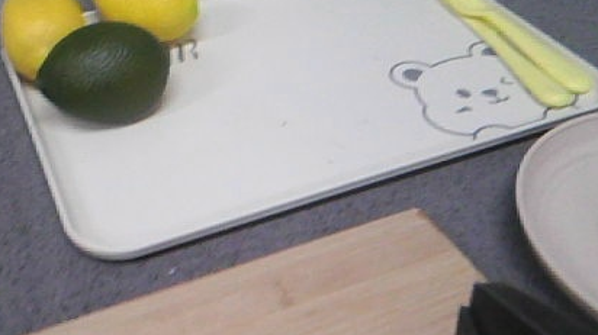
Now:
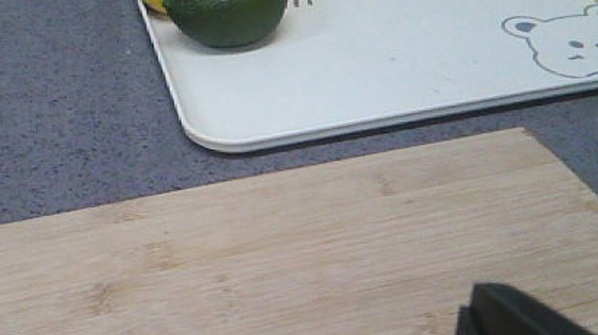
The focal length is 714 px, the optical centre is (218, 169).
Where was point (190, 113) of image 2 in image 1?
[74, 213]
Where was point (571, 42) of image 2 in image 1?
[458, 91]
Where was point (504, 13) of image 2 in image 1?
[391, 59]
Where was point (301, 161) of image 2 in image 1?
[197, 261]
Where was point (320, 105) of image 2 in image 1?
[213, 188]
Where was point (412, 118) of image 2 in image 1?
[308, 199]
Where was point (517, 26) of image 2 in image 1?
[405, 74]
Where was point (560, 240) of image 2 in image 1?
out of view
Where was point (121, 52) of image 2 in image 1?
out of view
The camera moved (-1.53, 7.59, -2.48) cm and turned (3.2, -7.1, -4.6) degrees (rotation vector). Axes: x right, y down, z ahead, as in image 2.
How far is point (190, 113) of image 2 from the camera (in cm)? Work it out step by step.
Match in image 1: (74, 213)
Lens distortion: small
Without the rotation = (74, 213) rotated by (-3.2, 7.1, 4.6) degrees = (159, 244)
Parallax in y = 244 − 113 = 131 px
Pixels from centre = 244 − 169 = 75 px
Depth = (focal length × move down − pixels from centre × move ahead) / parallax = (714 × 7.59 − 75 × (-2.48)) / 131 = (5419.26 − (-186)) / 131 = 5605.26 / 131 = 42.8 cm
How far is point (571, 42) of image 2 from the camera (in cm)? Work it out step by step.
Match in image 1: (458, 91)
Lens distortion: small
Without the rotation = (458, 91) rotated by (-3.2, 7.1, 4.6) degrees = (564, 152)
Parallax in y = 152 − 42 = 110 px
Pixels from centre = 152 − 169 = -17 px
Depth = (focal length × move down − pixels from centre × move ahead) / parallax = (714 × 7.59 − (-17) × (-2.48)) / 110 = (5419.26 − 42.16) / 110 = 5377.1 / 110 = 48.9 cm
